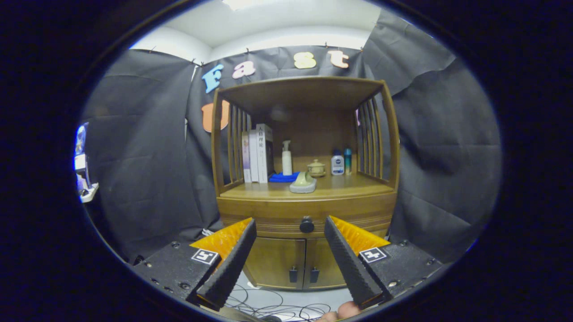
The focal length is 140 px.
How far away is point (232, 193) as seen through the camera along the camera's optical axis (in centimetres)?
41.5

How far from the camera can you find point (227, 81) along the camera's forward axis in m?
1.067

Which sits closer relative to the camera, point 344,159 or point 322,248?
point 322,248

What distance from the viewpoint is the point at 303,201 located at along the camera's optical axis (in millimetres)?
357

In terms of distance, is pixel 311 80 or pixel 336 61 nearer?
pixel 311 80

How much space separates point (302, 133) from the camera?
2.302 ft

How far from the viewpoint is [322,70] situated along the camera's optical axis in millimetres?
1038

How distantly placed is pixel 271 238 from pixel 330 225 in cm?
31.9

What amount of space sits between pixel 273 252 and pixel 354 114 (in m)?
0.768

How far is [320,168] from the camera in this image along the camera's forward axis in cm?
62.7

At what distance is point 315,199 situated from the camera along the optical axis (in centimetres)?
35.6

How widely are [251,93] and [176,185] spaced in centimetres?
98.5

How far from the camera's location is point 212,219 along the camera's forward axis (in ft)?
3.403

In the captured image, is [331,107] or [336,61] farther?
[336,61]

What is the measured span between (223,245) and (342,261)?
0.090 m

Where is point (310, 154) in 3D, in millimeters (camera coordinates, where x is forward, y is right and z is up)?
(705, 98, 51)

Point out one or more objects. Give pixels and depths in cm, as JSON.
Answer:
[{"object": "blue cap", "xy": [337, 153], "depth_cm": 65.6}, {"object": "wooden cabinet", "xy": [306, 210], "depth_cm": 35.5}, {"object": "countertop", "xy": [340, 184], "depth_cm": 47.6}]

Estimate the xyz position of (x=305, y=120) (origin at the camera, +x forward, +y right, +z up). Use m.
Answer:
(0.694, 0.077, 0.248)
